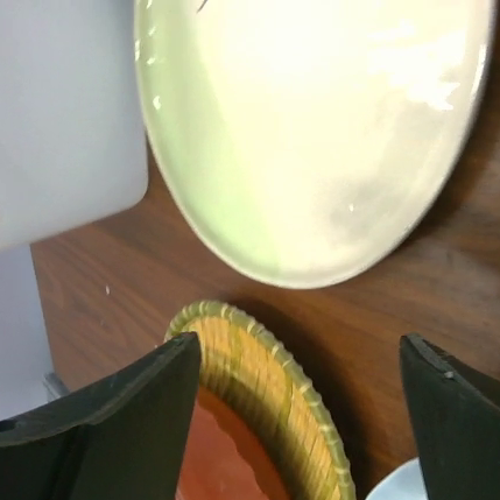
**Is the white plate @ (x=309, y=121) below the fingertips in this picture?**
no

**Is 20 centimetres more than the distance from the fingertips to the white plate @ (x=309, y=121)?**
yes

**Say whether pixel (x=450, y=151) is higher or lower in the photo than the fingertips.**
higher

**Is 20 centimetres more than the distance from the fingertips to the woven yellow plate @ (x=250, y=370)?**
yes

